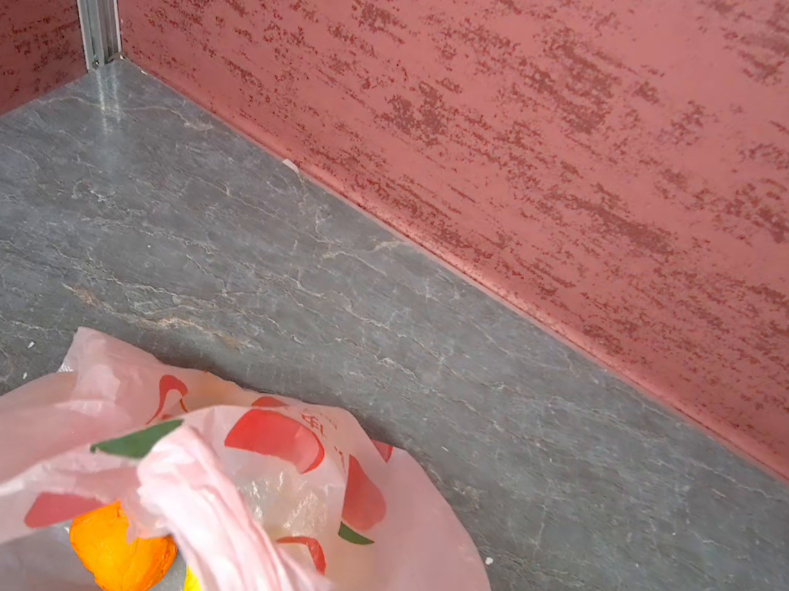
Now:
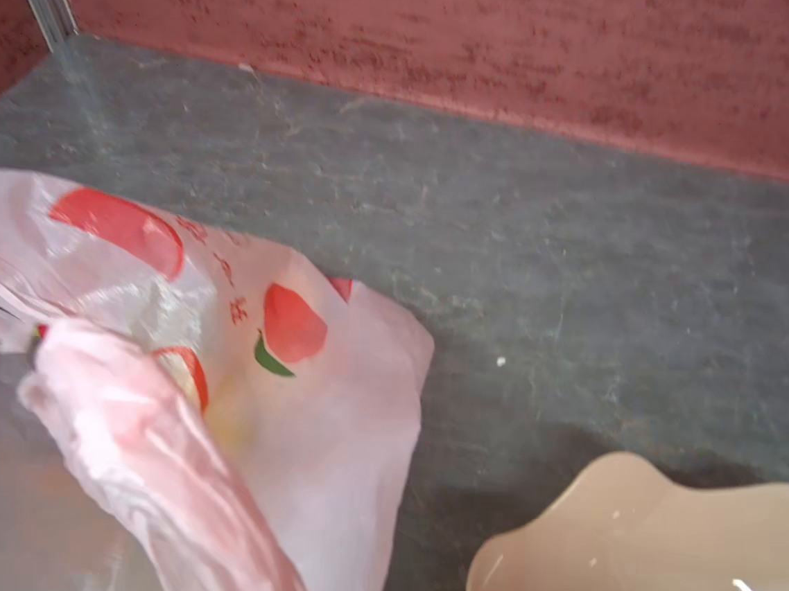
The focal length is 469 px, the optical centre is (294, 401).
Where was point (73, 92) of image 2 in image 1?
[109, 128]
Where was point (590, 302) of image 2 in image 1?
[565, 517]
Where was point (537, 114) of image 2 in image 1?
[542, 310]
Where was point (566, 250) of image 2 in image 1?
[552, 457]
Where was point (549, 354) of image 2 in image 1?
[528, 562]
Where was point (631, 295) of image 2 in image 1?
[598, 518]
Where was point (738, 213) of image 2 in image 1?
[682, 458]
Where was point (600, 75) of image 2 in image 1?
[602, 303]
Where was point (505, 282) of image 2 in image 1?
[499, 477]
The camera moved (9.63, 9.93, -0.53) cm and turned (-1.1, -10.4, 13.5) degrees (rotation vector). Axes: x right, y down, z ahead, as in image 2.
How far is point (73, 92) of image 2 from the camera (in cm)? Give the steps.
In image 1: (109, 128)
Lens distortion: small, but non-square pixels can throw off triangulation
Depth by eye ≈ 58.5 cm
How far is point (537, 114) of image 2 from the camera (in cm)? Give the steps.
In image 1: (542, 310)
Lens distortion: small, but non-square pixels can throw off triangulation
Depth by eye ≈ 50.1 cm
